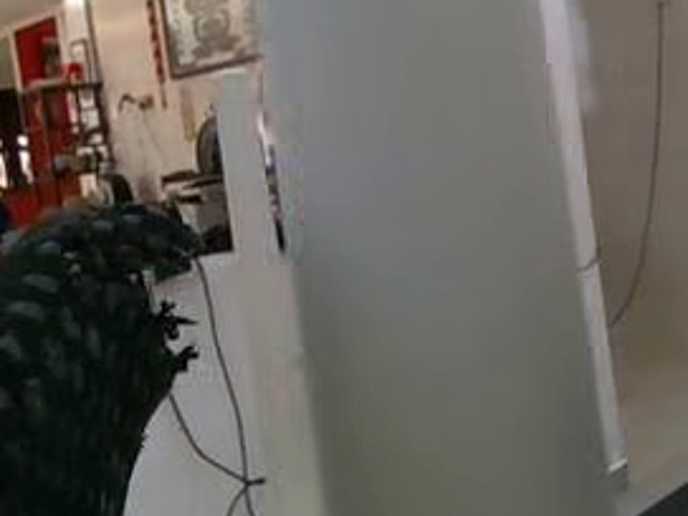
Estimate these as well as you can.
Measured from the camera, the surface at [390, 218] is 9.5 centimetres away.
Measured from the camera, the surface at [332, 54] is 9.5 centimetres away.
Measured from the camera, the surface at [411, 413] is 9.6 centimetres away.
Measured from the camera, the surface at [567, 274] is 10.1 centimetres away.
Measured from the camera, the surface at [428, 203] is 9.4 centimetres away.
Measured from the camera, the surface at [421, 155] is 9.4 centimetres away.
